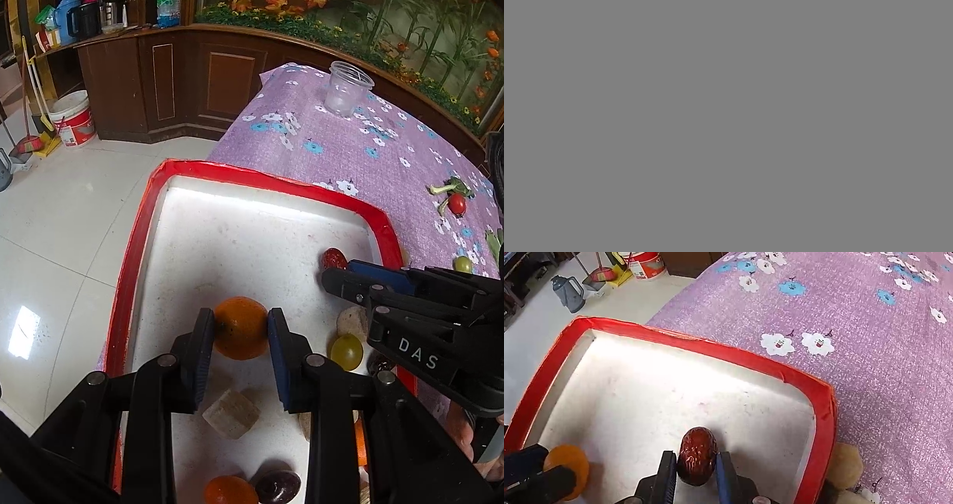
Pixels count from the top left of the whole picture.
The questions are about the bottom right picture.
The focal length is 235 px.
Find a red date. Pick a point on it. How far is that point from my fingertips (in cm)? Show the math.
Where the fingertips would meet: pixel (696, 462), depth ≈ 12.9 cm
Red date: pixel (697, 455), depth ≈ 11.8 cm
Forward = object depth - fingertip depth = 11.8 - 12.9 = -1.1 cm
Right of the fingertips ≈ 0.1 cm
Down from the fingertips ≈ -0.7 cm
Total distance = sqrt(forward^2 + right^2 + down^2) = sqrt((-1.1)^2 + 0.1^2 + (-0.7)^2) = 1.3 cm
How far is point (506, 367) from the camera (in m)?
1.811
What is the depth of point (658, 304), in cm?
144.0
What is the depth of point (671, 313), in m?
0.209
